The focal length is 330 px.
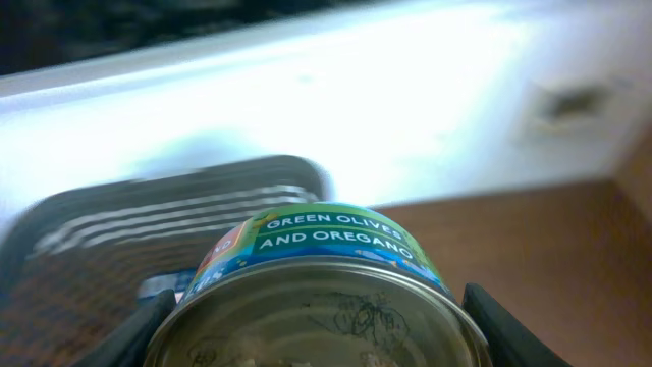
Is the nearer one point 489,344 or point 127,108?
point 489,344

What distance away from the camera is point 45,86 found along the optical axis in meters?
0.451

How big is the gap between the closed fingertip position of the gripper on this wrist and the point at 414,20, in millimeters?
406

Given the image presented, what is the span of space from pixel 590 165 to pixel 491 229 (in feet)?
0.762

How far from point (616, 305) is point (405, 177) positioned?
388 mm

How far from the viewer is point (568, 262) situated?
575 mm

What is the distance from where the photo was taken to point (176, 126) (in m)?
0.507

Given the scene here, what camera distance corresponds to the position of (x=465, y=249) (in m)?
0.619

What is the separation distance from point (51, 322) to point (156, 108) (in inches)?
13.03

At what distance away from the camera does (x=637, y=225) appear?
0.598 metres

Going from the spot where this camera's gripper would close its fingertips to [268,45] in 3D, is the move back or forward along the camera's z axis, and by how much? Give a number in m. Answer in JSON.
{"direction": "forward", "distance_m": 0.331}

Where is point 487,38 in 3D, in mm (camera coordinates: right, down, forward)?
(213, -187, 425)

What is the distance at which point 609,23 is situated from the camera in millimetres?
418

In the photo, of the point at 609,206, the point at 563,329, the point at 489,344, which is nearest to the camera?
the point at 489,344

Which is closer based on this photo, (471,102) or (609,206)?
(471,102)

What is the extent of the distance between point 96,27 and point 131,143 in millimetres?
174

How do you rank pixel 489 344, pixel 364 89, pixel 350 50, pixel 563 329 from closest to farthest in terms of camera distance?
1. pixel 489 344
2. pixel 350 50
3. pixel 364 89
4. pixel 563 329

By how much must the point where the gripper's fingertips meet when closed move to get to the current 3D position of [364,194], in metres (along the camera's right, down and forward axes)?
(0.084, -0.011, 0.577)

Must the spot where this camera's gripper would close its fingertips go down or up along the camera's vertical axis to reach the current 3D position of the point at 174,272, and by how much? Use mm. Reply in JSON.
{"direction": "down", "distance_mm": 125}

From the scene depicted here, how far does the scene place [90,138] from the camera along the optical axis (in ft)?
1.686

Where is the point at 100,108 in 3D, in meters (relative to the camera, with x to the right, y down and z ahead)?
(-0.322, -0.107, 0.474)

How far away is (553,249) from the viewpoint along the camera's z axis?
0.593m

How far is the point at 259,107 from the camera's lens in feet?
1.606

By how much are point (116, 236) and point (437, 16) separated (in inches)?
22.31

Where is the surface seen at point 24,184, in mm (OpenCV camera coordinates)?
(-535, 3, 588)

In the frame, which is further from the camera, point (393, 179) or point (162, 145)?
point (393, 179)
